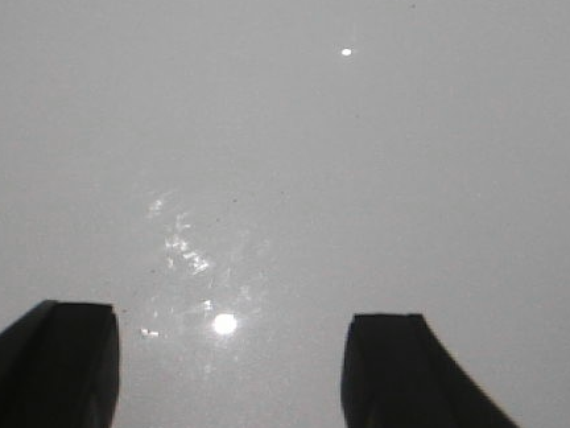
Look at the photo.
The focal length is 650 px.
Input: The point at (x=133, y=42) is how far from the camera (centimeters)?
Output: 51.6 centimeters
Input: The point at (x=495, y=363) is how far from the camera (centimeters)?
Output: 33.9 centimeters
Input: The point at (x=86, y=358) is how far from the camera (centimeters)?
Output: 9.6 centimeters
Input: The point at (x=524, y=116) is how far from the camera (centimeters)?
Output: 45.9 centimeters
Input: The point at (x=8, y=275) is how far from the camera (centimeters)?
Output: 37.0 centimeters
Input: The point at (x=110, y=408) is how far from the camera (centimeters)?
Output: 10.5 centimeters
